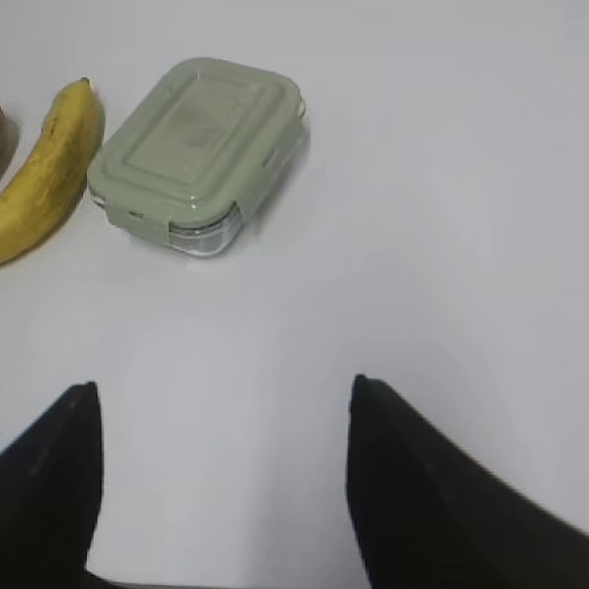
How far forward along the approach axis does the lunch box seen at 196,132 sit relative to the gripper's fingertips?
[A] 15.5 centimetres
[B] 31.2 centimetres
[B]
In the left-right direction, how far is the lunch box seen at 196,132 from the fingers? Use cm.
1.1 centimetres left
